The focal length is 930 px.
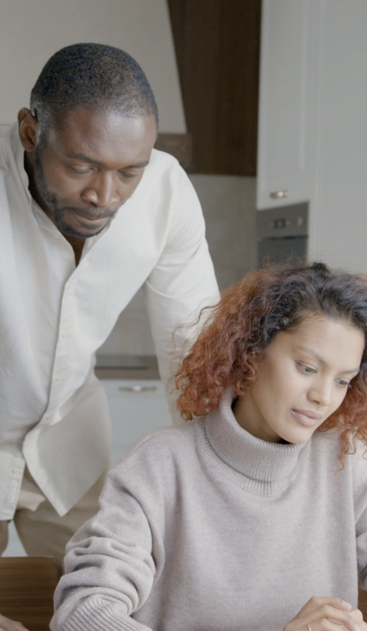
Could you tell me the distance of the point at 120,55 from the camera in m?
1.04

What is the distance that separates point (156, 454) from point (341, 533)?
0.23m

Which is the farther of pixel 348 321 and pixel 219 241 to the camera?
pixel 219 241

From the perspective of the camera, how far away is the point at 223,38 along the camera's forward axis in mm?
2355

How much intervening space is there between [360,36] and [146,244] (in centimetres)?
61

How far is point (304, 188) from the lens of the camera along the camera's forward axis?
189 centimetres

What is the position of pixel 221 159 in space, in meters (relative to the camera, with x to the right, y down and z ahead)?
(0.10, -0.42, 2.55)

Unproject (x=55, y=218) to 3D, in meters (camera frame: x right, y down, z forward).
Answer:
(-0.15, -0.11, 1.09)

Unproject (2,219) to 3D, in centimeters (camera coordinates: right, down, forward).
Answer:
(-21, -11, 110)

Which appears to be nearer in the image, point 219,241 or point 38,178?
point 38,178

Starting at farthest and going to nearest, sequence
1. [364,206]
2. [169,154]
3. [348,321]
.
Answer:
[364,206]
[169,154]
[348,321]

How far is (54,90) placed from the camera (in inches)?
39.5

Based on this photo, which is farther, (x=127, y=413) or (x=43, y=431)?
(x=127, y=413)

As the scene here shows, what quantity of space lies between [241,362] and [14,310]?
0.29 m

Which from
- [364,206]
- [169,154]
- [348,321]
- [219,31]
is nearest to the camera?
[348,321]

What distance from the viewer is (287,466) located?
1.06 m

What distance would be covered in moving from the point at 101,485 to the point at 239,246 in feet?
3.99

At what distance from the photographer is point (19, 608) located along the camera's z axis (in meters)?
1.15

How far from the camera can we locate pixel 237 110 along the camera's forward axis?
2.54 meters

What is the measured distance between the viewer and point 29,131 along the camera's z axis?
1046mm

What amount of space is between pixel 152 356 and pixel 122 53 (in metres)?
0.70

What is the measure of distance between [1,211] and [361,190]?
0.68 metres

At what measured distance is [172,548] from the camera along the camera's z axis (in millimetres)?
1060
